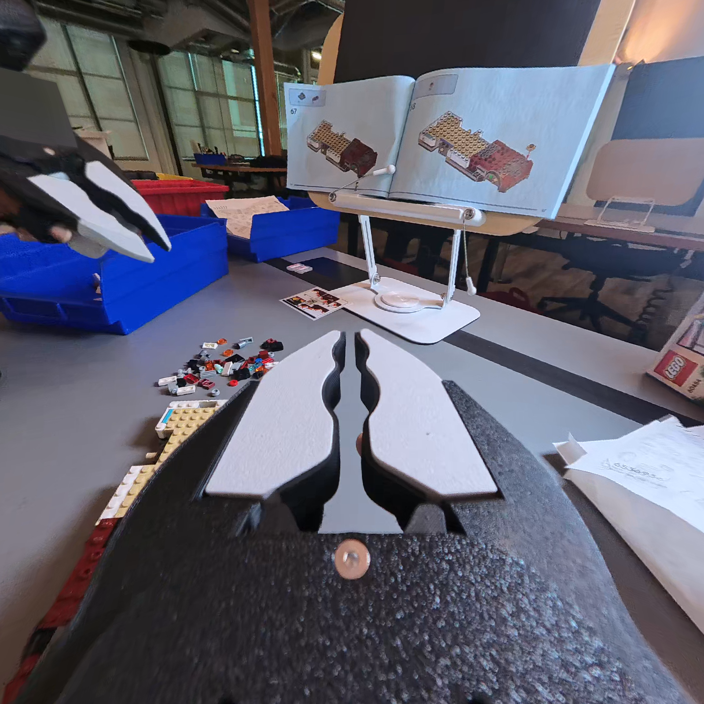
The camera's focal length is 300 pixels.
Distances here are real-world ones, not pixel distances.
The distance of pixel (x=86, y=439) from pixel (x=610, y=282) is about 3.8 meters.
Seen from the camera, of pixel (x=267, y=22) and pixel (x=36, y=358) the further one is pixel (x=267, y=22).
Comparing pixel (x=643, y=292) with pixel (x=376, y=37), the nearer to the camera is pixel (x=376, y=37).
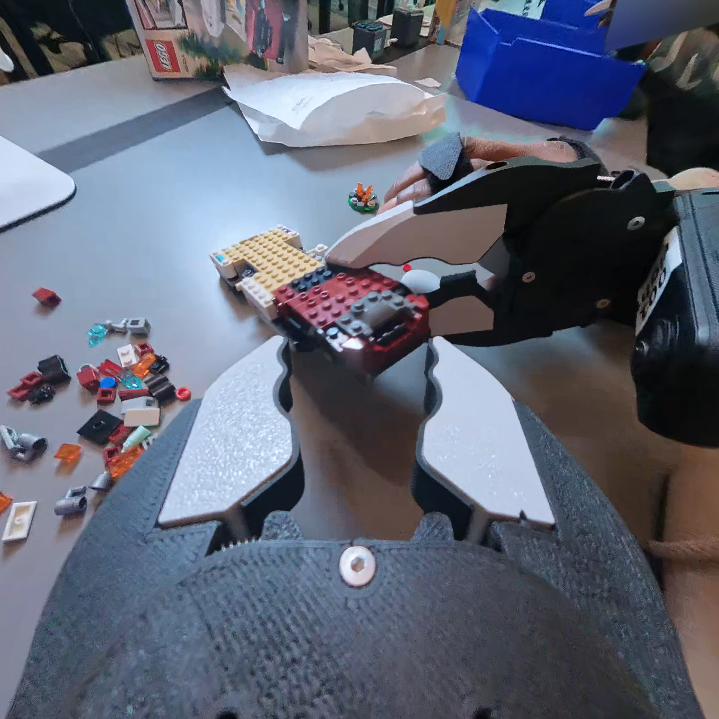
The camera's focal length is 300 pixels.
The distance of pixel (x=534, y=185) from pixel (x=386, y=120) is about 0.3 meters.
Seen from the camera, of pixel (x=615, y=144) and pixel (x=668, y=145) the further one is pixel (x=668, y=145).
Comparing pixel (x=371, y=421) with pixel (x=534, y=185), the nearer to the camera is pixel (x=534, y=185).
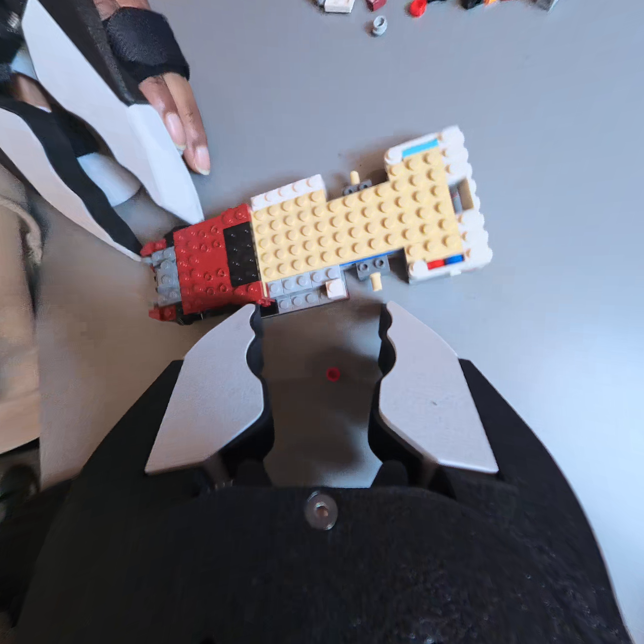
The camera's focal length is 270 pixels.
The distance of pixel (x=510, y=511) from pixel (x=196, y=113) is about 0.2 meters.
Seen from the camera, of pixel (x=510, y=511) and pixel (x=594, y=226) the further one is pixel (x=594, y=226).
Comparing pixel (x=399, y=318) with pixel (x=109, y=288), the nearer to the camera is pixel (x=399, y=318).
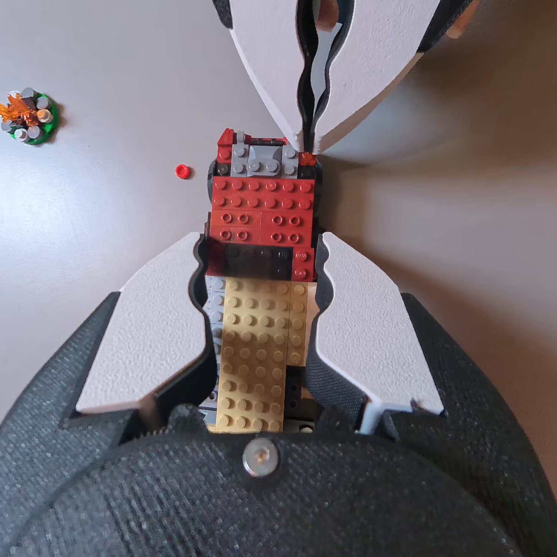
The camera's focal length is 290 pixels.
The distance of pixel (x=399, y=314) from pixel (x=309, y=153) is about 0.1 meters.
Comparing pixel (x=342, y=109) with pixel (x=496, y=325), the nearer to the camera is pixel (x=342, y=109).
